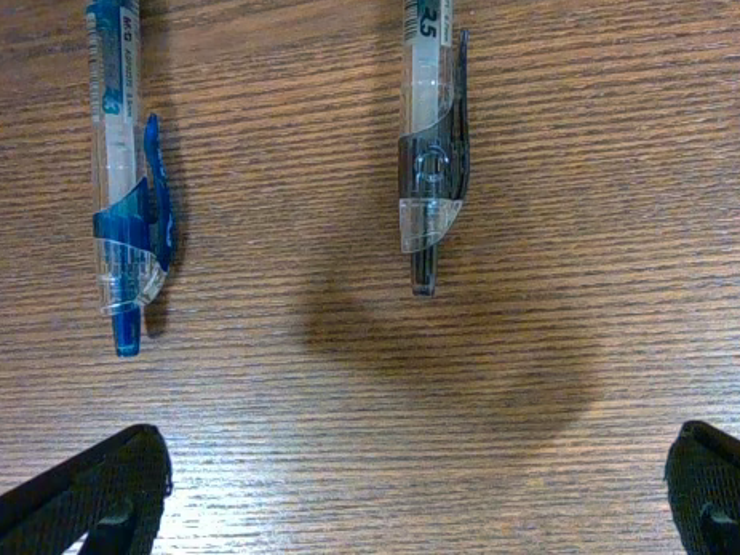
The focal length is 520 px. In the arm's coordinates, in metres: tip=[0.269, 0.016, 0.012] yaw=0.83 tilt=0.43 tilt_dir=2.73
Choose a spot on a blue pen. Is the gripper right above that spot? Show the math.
Blue pen: pixel (135, 232)
Where the gripper would land: (438, 412)
Gap right in the picture ~ -0.068 m
Gap up in the picture ~ 0.041 m
Picture right, in the arm's axes = (cos(yaw), sin(yaw)) = (cos(0.83), sin(0.83)) = (0.675, 0.738)
Picture up, in the arm's axes = (-sin(yaw), cos(yaw)) = (-0.738, 0.675)
Move = gap right * picture right + gap up * picture up = -0.068 * (0.675, 0.738) + 0.041 * (-0.738, 0.675) = (-0.076, -0.023) m
New position = tip + move = (0.269, 0.016) + (-0.076, -0.023) = (0.193, -0.007) m
Distance to move = sqrt((-0.076)**2 + (-0.023)**2) = 0.079 m
Lined up (within 0.02 m)? 0.079 >= 0.02, so no
